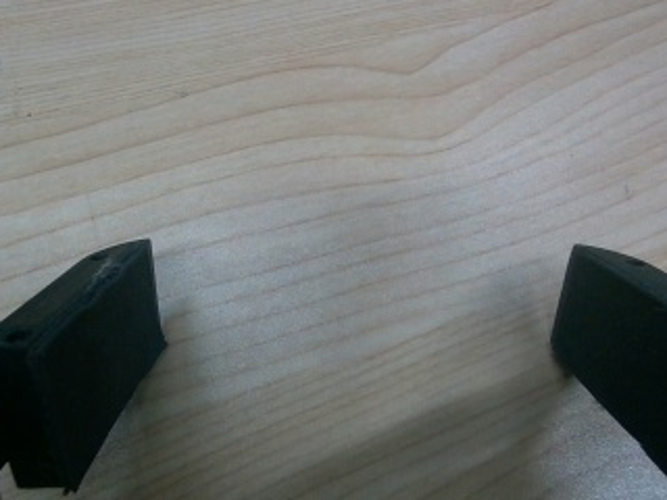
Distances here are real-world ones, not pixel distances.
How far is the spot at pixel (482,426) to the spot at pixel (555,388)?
Looks like 18 mm.
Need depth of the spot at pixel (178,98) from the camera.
127 mm.
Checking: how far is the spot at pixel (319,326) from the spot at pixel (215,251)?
About 31 mm, straight-line.
